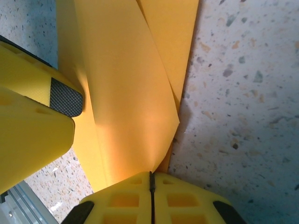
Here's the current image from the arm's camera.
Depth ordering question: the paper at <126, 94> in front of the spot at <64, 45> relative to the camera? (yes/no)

Yes.

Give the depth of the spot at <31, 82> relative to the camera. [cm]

About 10.8 centimetres.

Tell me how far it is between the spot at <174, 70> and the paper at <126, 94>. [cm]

About 2.6 centimetres.

